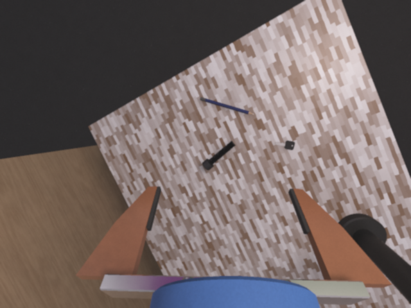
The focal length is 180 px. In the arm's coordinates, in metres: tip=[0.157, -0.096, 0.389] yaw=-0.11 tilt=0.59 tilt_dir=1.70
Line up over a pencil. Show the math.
Pencil: at (225, 106)
Spot straight below the gripper: (235, 143)
Gap right in the picture ~ -0.024 m
Gap up in the picture ~ 0.083 m
Picture right, in the arm's axes = (cos(yaw), sin(yaw)) = (cos(-0.11), sin(-0.11)) = (0.994, -0.110)
Picture up, in the arm's axes = (-sin(yaw), cos(yaw)) = (0.110, 0.994)
Move = gap right * picture right + gap up * picture up = -0.024 * (0.994, -0.110) + 0.083 * (0.110, 0.994) = (-0.015, 0.085) m
Target = tip + move = (0.157, -0.096) + (-0.015, 0.085) = (0.142, -0.011) m
Length of the move = sqrt((-0.015)**2 + 0.085**2) = 0.086 m
Lined up before the move (within 0.02 m)? 0.086 >= 0.02, so no
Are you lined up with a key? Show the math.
Key: at (287, 145)
Spot straight below the gripper: (235, 143)
Gap right in the picture ~ 0.114 m
Gap up in the picture ~ -0.001 m
Picture right, in the arm's axes = (cos(yaw), sin(yaw)) = (cos(-0.11), sin(-0.11)) = (0.994, -0.110)
Picture up, in the arm's axes = (-sin(yaw), cos(yaw)) = (0.110, 0.994)
Move = gap right * picture right + gap up * picture up = 0.114 * (0.994, -0.110) + (-0.001) * (0.110, 0.994) = (0.113, -0.014) m
Target = tip + move = (0.157, -0.096) + (0.113, -0.014) = (0.270, -0.110) m
Length of the move = sqrt(0.113**2 + (-0.014)**2) = 0.114 m
Lined up (within 0.02 m)? 0.114 >= 0.02, so no
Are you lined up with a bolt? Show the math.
Bolt: at (217, 156)
Spot straight below the gripper: (235, 143)
Gap right in the picture ~ -0.038 m
Gap up in the picture ~ -0.030 m
Picture right, in the arm's axes = (cos(yaw), sin(yaw)) = (cos(-0.11), sin(-0.11)) = (0.994, -0.110)
Picture up, in the arm's axes = (-sin(yaw), cos(yaw)) = (0.110, 0.994)
Move = gap right * picture right + gap up * picture up = -0.038 * (0.994, -0.110) + (-0.030) * (0.110, 0.994) = (-0.041, -0.026) m
Target = tip + move = (0.157, -0.096) + (-0.041, -0.026) = (0.116, -0.122) m
Length of the move = sqrt((-0.041)**2 + (-0.026)**2) = 0.049 m
Lined up (within 0.02 m)? 0.049 >= 0.02, so no
